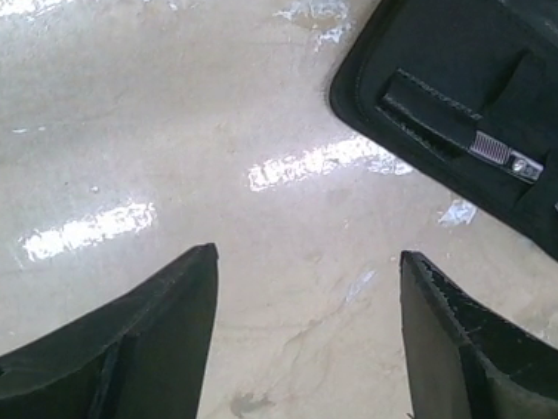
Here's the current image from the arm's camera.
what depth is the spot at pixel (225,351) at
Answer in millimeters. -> Around 323 mm.
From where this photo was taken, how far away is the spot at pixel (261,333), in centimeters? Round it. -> Around 32 cm.
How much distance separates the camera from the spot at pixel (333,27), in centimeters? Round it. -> Around 27 cm.
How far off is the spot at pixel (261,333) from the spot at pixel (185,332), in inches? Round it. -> Around 8 in.
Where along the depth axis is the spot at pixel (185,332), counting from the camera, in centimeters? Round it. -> Around 12 cm.
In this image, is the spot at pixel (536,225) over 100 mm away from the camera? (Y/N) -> Y.
